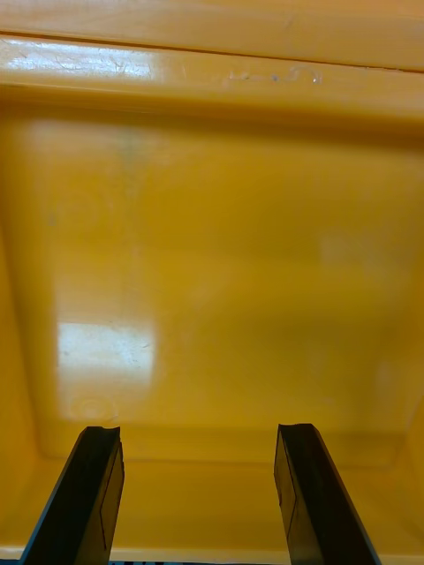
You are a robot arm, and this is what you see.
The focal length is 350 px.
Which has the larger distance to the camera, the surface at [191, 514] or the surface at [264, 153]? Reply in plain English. Probably the surface at [191, 514].
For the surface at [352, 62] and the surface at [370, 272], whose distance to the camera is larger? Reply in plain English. I'd go with the surface at [370, 272].
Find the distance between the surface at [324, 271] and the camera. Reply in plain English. 8.7 inches or so.
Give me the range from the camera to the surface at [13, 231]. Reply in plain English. 8.2 inches.
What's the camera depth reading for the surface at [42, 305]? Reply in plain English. It's roughly 9.0 inches from the lens.
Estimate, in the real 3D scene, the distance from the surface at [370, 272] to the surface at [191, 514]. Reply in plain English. I'd say 8.7 inches.
